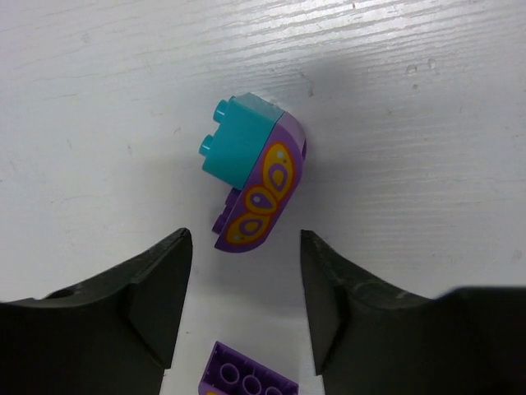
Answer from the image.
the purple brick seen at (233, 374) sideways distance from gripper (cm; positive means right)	-1.0
